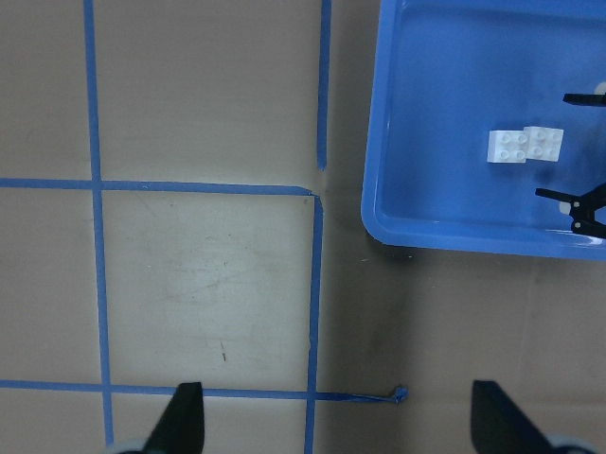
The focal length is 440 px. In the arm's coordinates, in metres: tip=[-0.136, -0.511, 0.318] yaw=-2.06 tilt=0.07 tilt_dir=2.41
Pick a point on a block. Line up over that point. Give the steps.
Block: at (507, 146)
Where the gripper would land: (321, 230)
Error right in the image ≈ 0.186 m
Error up in the image ≈ 0.089 m
Image right, in the arm's axes = (cos(yaw), sin(yaw)) = (cos(-2.06), sin(-2.06)) = (-0.470, -0.883)
Image up, in the arm's axes = (-sin(yaw), cos(yaw)) = (0.883, -0.470)
Move = error right × image right + error up × image up = 0.186 × (-0.470, -0.883) + 0.089 × (0.883, -0.470) = (-0.009, -0.206) m
Goal = tip + move = (-0.136, -0.511) + (-0.009, -0.206) = (-0.145, -0.717) m
Length of the move = √((-0.009)² + (-0.206)²) = 0.206 m
Lined up to begin with (within 0.02 m)? 0.206 ≥ 0.02, so no
